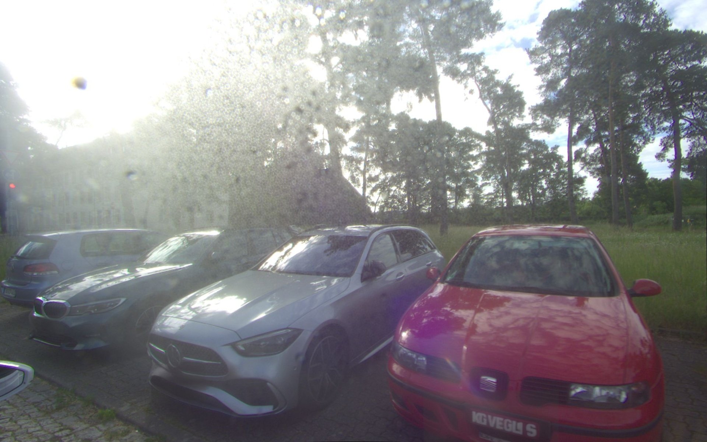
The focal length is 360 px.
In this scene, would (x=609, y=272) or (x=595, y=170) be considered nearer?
(x=609, y=272)

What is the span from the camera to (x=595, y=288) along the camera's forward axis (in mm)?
3757

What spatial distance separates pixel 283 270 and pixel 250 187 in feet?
73.7

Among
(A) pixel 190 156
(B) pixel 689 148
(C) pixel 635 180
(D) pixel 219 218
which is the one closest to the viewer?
(A) pixel 190 156

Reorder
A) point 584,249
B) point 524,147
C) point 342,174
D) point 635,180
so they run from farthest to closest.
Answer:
1. point 524,147
2. point 635,180
3. point 342,174
4. point 584,249

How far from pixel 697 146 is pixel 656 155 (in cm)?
604

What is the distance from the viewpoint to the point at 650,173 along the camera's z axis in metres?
41.3

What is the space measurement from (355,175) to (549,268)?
1032 centimetres

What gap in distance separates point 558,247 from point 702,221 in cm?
6577

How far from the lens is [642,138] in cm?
3890

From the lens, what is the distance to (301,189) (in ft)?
35.7

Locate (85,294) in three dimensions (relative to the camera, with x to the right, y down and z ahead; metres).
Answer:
(-3.08, 0.74, 4.15)

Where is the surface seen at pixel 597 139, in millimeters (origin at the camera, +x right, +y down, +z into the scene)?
(26480, -9194, 39274)

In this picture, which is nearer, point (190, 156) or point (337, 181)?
point (337, 181)

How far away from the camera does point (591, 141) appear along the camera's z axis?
1747 inches

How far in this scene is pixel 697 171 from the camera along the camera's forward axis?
35.2 metres

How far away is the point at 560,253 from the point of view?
3880 millimetres

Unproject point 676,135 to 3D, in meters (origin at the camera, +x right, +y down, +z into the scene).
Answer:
(29.16, -8.03, 32.72)

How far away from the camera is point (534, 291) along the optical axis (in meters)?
4.50

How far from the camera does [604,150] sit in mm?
42112

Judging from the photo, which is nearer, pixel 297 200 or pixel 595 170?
pixel 297 200

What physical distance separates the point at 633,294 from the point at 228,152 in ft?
30.6

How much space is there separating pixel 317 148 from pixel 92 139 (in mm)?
18155
